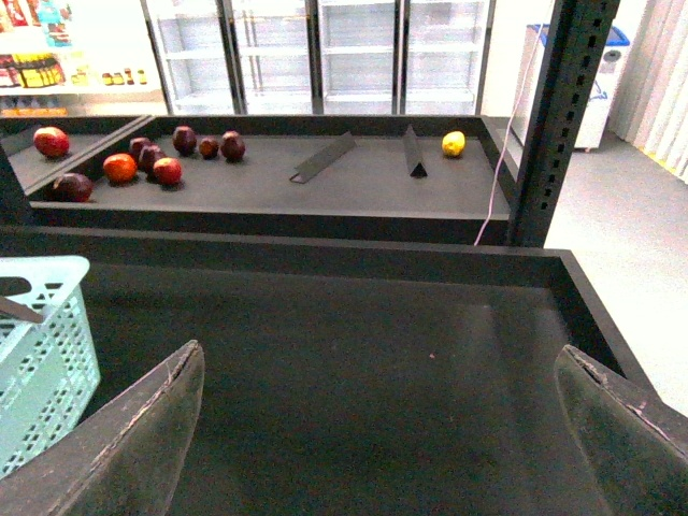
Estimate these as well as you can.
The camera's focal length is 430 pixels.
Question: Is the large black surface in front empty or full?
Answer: Empty

Question: Point <46, 181> vs point <487, 433>: is the first one farther from the camera? Return a boolean.
Answer: true

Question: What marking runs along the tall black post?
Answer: Rows of small holes or slots

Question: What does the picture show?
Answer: A shop-like space with black display bins, a few red and dark round fruits and one yellow one, a pale green basket at the left, and empty white shelves behind.

Question: From the black upright post located at <547, 117>, how far is point <46, 181>? I need it in cm. Answer in a sentence.
Answer: The black upright post located at <547, 117> and point <46, 181> are 116.6 centimetres apart.

Question: Report the depth value at point <570, 354>. I need it in cm. Tell me briefly.
Answer: Looking through the camera, point <570, 354> is about 9.9 centimetres away.

Question: Which of these is closer to the viewer: the black upright post located at <547, 117> or point <31, 344>? Answer in a sentence.
Answer: Between the black upright post located at <547, 117> and point <31, 344>, the one more in the foreground is point <31, 344>.

